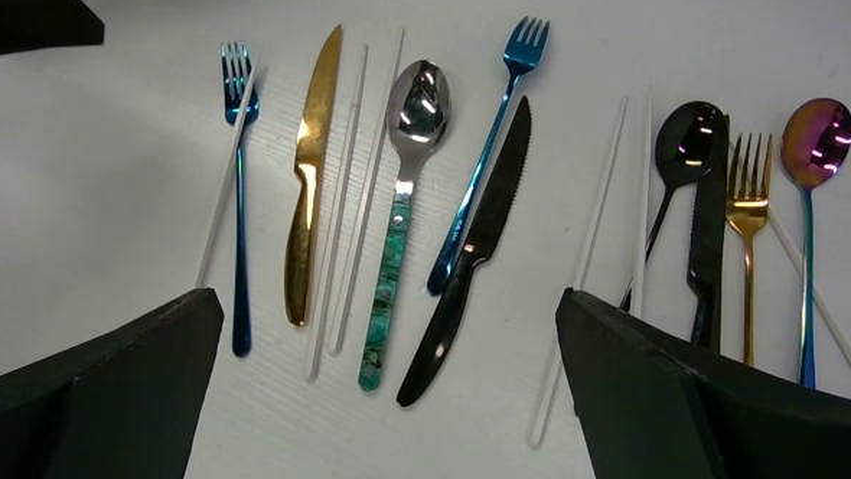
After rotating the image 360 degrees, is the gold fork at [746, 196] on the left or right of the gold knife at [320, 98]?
Right

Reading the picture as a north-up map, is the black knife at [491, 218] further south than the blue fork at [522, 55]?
Yes

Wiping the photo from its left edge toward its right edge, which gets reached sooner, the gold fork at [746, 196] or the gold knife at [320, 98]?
The gold knife

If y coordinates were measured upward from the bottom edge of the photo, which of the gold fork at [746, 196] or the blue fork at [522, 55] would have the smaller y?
The gold fork

